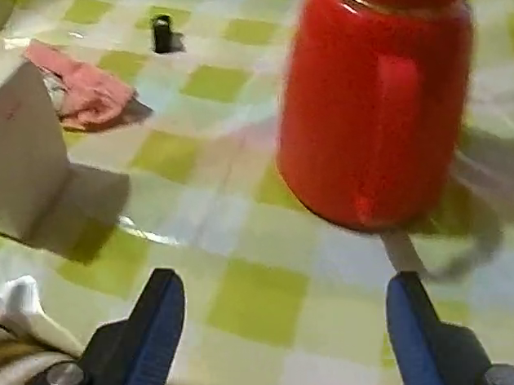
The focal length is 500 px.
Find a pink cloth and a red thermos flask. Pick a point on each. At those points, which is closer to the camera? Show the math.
Pink cloth: pixel (90, 99), depth ~ 42.4 cm
Red thermos flask: pixel (376, 84), depth ~ 27.9 cm
Depths: 27.9 < 42.4
Closer to the camera: red thermos flask
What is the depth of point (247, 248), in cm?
34.8
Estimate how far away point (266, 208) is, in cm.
37.6
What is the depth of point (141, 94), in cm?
47.5
